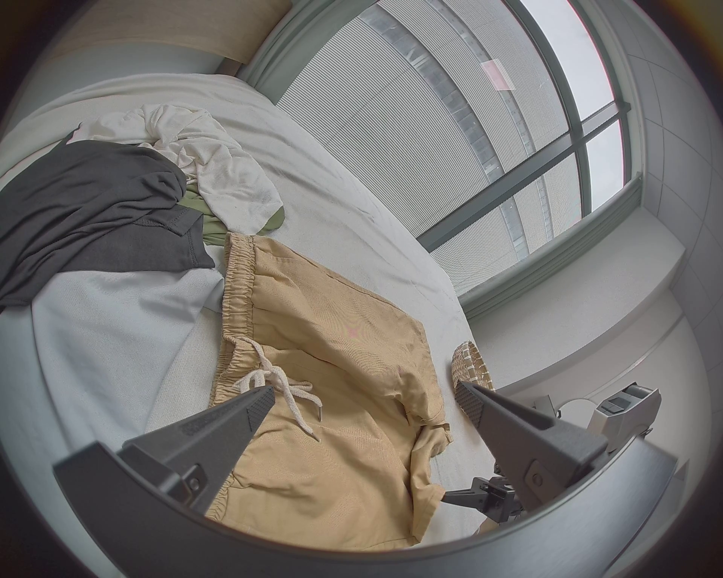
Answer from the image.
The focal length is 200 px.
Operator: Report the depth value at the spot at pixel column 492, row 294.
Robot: 1627 millimeters.
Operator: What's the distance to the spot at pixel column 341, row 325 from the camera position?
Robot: 269 millimeters.
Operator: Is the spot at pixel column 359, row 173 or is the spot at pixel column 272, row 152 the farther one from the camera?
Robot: The spot at pixel column 359, row 173.
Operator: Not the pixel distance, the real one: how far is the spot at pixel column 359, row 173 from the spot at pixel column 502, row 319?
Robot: 1861 millimeters.
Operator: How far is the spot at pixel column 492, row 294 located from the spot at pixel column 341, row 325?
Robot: 1858 millimeters.
